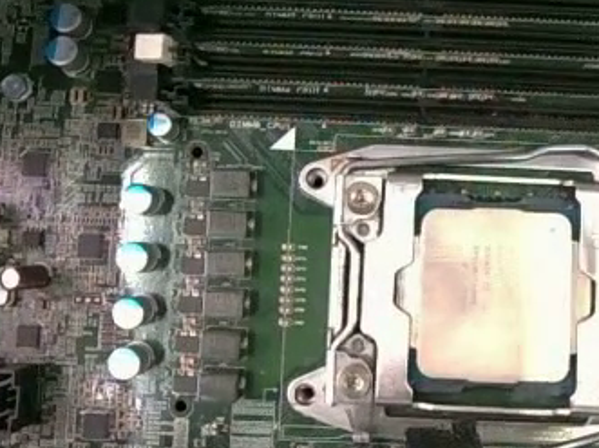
The spot at 180,252 appears at a camera distance of 7.7in.
The spot at 520,410 sits 7.0in from the camera.
From where the picture was taken, the spot at 89,383 is about 7.7in away.
The distance from the camera to the spot at 149,277 is 7.7in.
Measured from the camera, the spot at 93,33 is 7.9in away.
